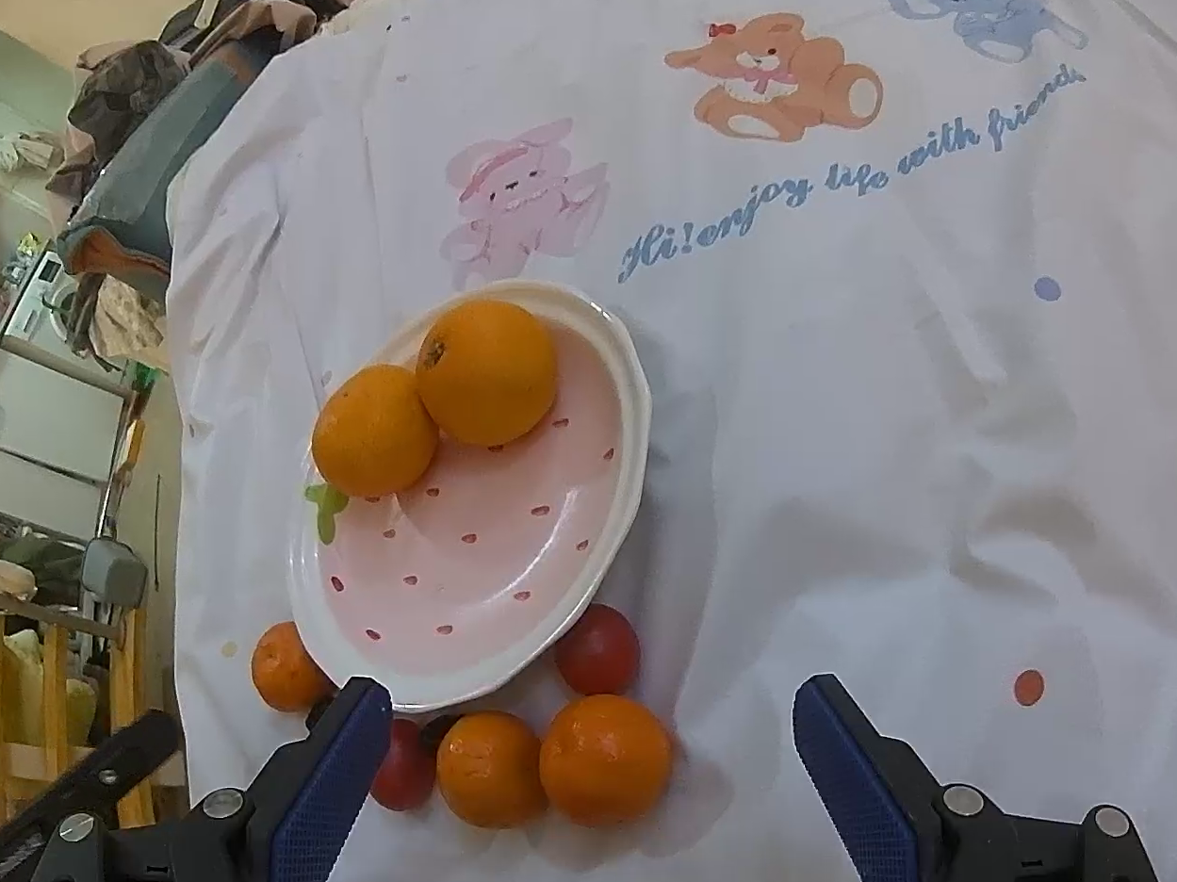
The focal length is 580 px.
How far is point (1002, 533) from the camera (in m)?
0.15
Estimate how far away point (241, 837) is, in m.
0.06
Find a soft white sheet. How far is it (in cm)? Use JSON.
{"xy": [1031, 400], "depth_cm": 14.9}
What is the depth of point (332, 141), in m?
0.45
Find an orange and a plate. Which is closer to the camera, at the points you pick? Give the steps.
Orange: pixel (486, 362), depth ≈ 21.6 cm
Plate: pixel (439, 587), depth ≈ 25.1 cm
Compare the depths: 21.6 < 25.1
Answer: orange
